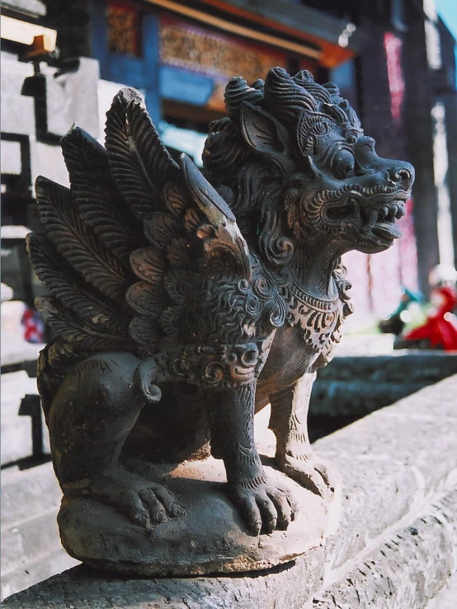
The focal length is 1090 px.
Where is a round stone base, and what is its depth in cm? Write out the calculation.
Position in the image: (189, 531)
Edges: (60, 534), (330, 519)
Span in pixels = sqrt((330 - 60)**2 + (534 - 519)**2) = 270 px
Actual span ~ 24.0 cm
Depth = focal length * actual span / span in pixels = 1090 * 24.0 / 270 = 96.9 cm
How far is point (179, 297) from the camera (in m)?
0.980
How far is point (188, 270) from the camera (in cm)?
98.6
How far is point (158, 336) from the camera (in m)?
0.986
